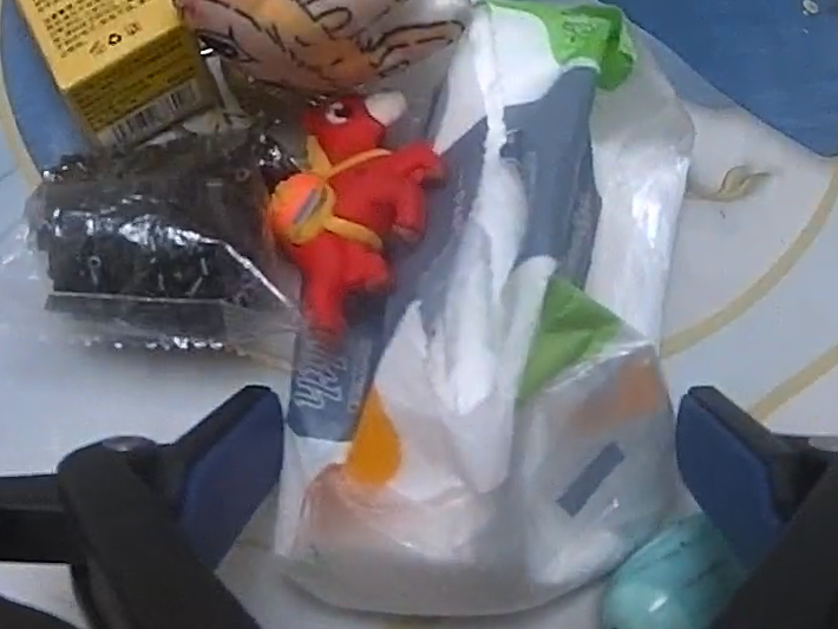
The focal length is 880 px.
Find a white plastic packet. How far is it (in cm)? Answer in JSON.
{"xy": [477, 451], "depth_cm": 12.7}
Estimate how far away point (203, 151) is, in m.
0.16
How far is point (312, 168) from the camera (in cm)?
16.1
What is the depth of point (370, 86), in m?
0.17
